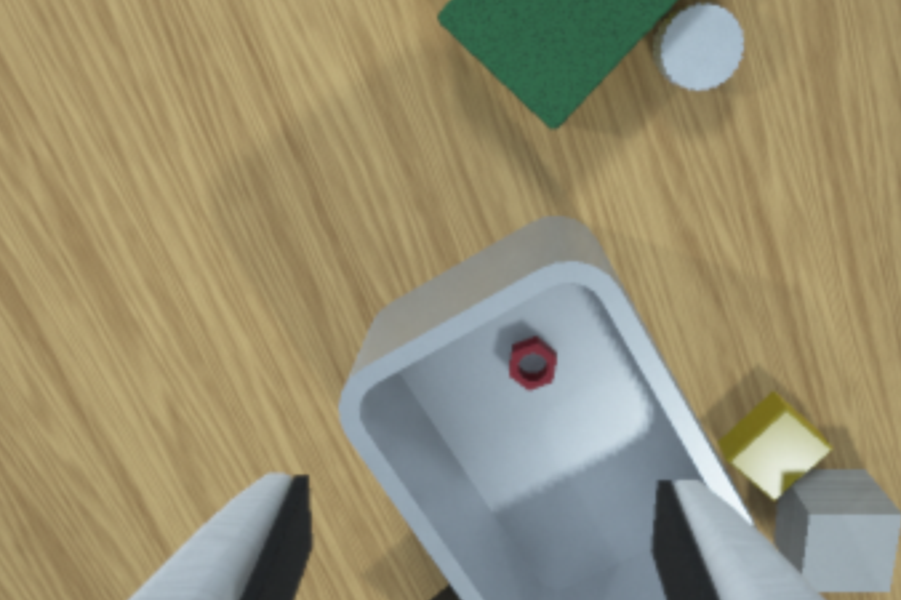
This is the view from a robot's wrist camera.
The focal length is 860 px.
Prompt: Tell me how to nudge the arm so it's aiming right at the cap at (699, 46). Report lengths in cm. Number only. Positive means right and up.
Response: [7.8, 5.4]

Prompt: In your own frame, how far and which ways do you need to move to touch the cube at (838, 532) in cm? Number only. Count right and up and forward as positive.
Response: [14.8, -13.8, 21.9]

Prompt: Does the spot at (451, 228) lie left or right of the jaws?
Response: left

